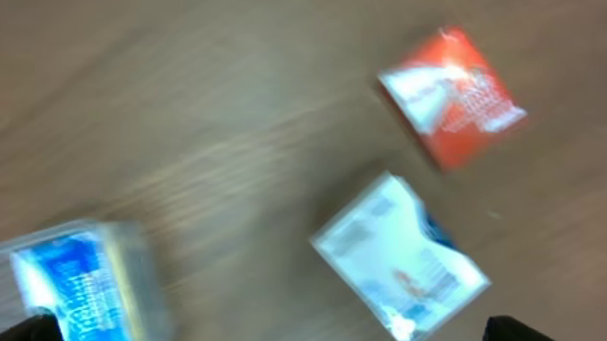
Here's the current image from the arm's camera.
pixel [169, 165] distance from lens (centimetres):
36.5
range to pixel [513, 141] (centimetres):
37.6
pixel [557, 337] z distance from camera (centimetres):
37.9
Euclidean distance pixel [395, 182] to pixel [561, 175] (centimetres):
14.8
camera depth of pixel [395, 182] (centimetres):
33.9
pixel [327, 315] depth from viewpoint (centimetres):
37.1
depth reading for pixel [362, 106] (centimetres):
37.1
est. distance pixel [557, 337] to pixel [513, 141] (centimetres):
16.8
